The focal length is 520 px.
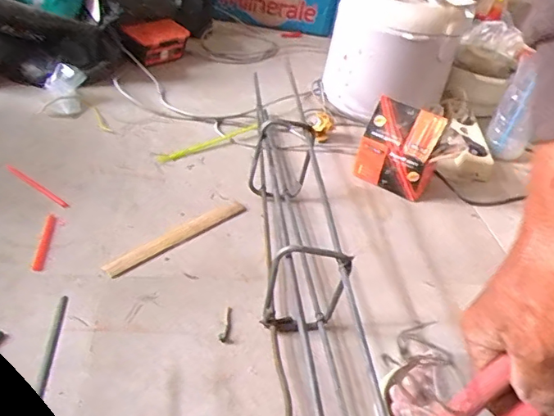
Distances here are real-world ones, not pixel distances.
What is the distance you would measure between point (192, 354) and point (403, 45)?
73.1cm

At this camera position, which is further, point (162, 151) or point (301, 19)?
point (301, 19)

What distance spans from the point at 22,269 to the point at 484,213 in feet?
2.371

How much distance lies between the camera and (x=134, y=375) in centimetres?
55.1

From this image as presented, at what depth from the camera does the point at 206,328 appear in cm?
61.5

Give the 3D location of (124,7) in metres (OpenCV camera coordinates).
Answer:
(-0.327, -0.429, 1.104)

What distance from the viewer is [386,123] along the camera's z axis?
870 millimetres

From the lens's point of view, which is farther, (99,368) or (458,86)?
(458,86)

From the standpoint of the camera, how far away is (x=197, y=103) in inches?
41.91

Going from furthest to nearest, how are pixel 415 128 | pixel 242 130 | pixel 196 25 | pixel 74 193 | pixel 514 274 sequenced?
pixel 196 25 > pixel 242 130 > pixel 415 128 > pixel 74 193 > pixel 514 274

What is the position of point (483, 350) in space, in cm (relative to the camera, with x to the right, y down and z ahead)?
(11.3, 7.8, 28.3)

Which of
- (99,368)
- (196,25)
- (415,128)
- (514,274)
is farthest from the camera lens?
(196,25)

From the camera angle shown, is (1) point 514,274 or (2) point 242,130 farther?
(2) point 242,130

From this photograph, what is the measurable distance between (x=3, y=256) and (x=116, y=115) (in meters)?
0.393

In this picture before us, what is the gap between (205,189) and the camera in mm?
828

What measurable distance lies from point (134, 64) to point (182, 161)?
1.209 ft

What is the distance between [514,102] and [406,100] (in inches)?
8.30

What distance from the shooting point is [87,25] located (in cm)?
102.7

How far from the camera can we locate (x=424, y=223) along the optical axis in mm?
872

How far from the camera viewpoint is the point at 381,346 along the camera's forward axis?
659 millimetres

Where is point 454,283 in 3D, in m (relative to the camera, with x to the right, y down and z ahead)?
(0.267, 0.114, 0.777)

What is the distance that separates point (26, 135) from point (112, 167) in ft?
0.559

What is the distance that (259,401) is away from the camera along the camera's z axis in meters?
0.542
